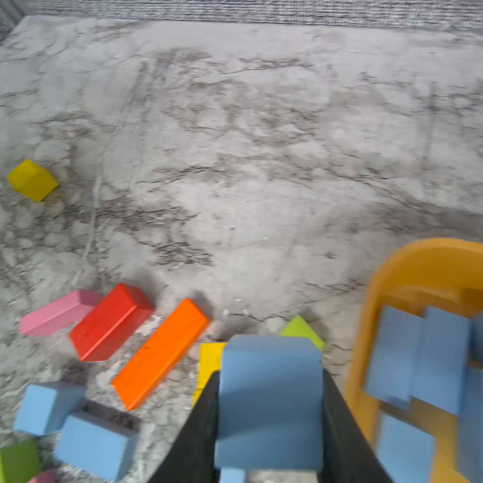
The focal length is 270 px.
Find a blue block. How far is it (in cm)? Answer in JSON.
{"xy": [270, 389], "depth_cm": 7.9}
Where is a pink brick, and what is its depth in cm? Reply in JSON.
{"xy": [69, 309], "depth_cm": 24.9}
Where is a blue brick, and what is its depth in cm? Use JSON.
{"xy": [53, 399], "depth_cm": 21.9}
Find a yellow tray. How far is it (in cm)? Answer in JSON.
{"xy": [423, 279], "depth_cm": 21.2}
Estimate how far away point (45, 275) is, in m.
0.301
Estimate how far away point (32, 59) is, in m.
0.470
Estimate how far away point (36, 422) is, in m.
0.214
